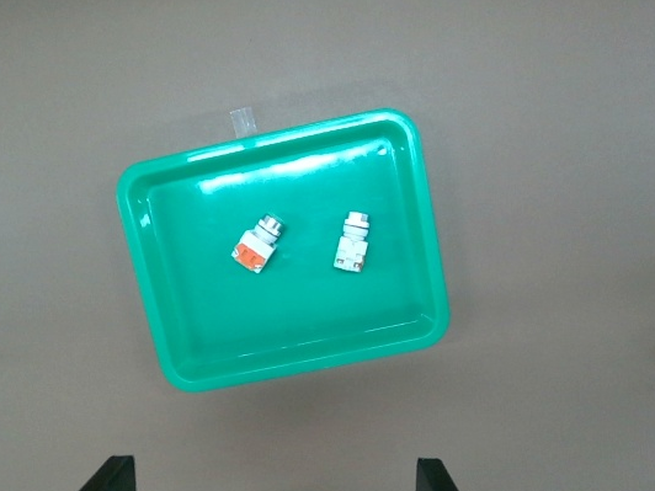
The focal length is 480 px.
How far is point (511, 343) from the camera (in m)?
0.57
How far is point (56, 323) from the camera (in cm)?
57.5
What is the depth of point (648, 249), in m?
0.54
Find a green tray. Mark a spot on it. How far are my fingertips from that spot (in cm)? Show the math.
Where the fingertips would meet: pixel (278, 468), depth ~ 16.4 cm
Green tray: pixel (280, 332), depth ~ 56.9 cm
Forward = object depth - fingertip depth = 56.9 - 16.4 = 40.5 cm
Right of the fingertips ~ -2.3 cm
Down from the fingertips ~ -0.9 cm
Distance = sqrt(forward**2 + right**2 + down**2) = sqrt(40.5**2 + (-2.3)**2 + (-0.9)**2) = 40.6 cm
